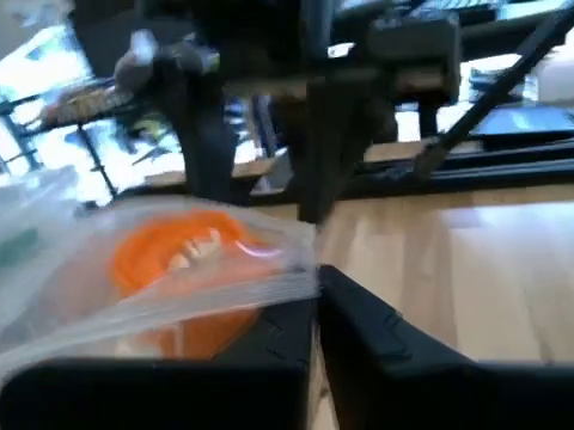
### Give the depth of point [258, 73] relative to the camera.
Estimated at 19.2 centimeters.

### Range to point [25, 60]?
Roughly 384.2 centimeters.

### Can you tell how far point [1, 75] is from the camera?
389.0 centimeters or so.

### Does point [462, 284] appear deeper in the image than point [144, 380]? True or false?
True.

### 69 centimeters: is point [386, 174] farther than that from the camera? True or false?
False.

